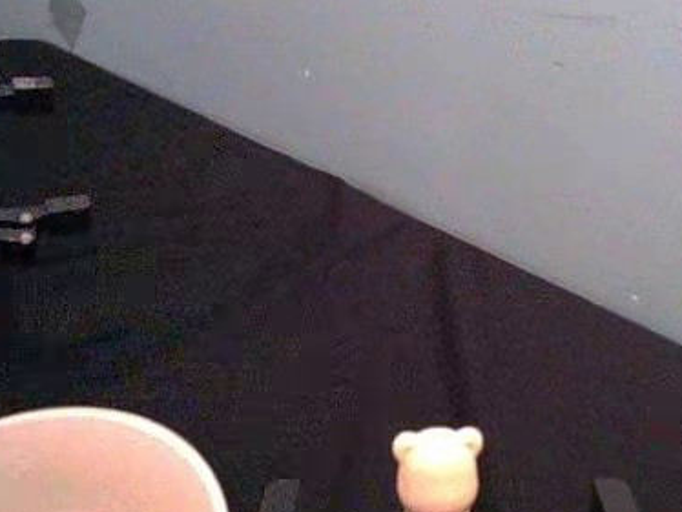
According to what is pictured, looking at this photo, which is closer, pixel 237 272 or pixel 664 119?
pixel 664 119

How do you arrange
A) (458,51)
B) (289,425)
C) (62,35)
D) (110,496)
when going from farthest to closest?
(62,35) → (458,51) → (289,425) → (110,496)

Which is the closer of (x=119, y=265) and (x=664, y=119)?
(x=664, y=119)

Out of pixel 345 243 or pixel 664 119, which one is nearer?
pixel 664 119

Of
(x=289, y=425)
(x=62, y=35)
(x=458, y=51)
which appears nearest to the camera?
(x=289, y=425)

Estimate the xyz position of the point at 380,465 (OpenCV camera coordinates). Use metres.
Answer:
(0.020, 0.103, 0.350)

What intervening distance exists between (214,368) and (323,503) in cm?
10.8

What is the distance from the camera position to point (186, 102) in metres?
0.685

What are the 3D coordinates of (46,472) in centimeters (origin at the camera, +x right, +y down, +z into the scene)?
(-11.5, 8.5, 29.0)

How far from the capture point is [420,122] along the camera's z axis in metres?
0.503

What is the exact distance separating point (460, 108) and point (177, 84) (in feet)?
1.032

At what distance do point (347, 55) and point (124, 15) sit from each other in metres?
0.277

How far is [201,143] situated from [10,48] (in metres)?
0.300

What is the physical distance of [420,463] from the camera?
15.8 cm

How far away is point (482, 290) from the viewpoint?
0.460 metres

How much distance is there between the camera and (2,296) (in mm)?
455

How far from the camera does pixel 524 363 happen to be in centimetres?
40.6

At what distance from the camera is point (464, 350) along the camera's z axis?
0.415 meters

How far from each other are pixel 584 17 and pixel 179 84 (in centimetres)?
40.5

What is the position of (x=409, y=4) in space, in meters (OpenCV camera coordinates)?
(0.045, -0.163, 0.467)

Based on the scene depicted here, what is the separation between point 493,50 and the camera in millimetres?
438

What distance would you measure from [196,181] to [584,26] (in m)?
0.313

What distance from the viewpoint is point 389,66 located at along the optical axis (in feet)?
1.646
